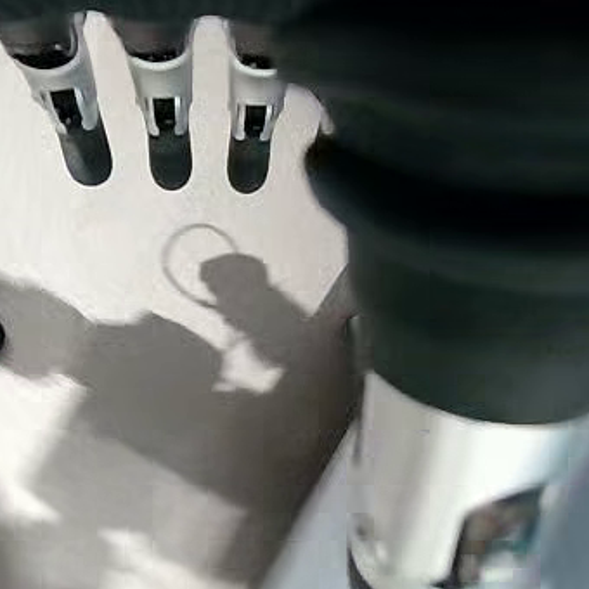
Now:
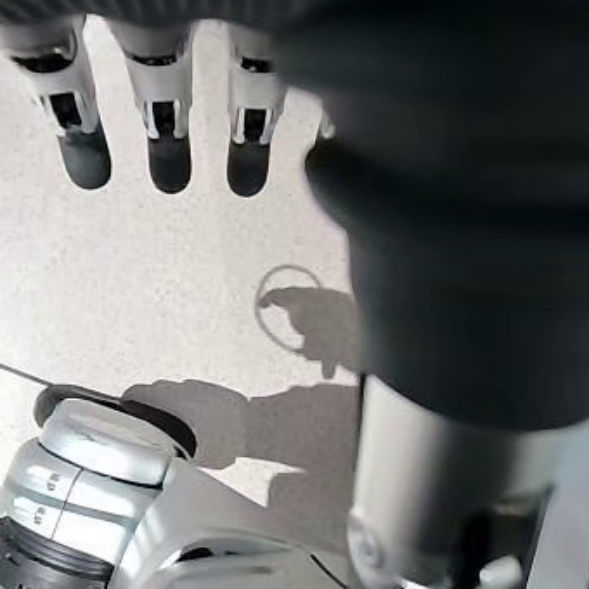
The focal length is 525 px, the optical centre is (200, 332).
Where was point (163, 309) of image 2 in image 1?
[14, 201]
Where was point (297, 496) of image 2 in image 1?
[110, 422]
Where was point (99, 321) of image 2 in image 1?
out of view
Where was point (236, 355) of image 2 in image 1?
[84, 271]
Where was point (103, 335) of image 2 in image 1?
out of view
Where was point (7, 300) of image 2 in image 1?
out of view
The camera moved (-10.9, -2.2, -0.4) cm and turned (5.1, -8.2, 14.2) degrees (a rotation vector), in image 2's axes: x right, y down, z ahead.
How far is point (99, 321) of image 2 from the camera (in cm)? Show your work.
Match in image 1: out of view, so can't triangulate
Depth by eye: about 66.0 cm
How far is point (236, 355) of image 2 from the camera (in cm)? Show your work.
Match in image 1: (84, 271)
Lens distortion: small
Without the rotation = (84, 271) rotated by (-5.1, 8.2, -14.2) degrees = (155, 339)
Disparity in x = 155 - 236 = -81 px
Pixels from centre = 155 - 200 = -45 px
Depth = (focal length * move right - pixels from centre * move ahead) / disparity = (525 * (-10.9) - (-45) * (-0.4)) / (-81) = (-5722.5 - 18) / (-81) = -5740.5 / (-81) = 70.9 cm
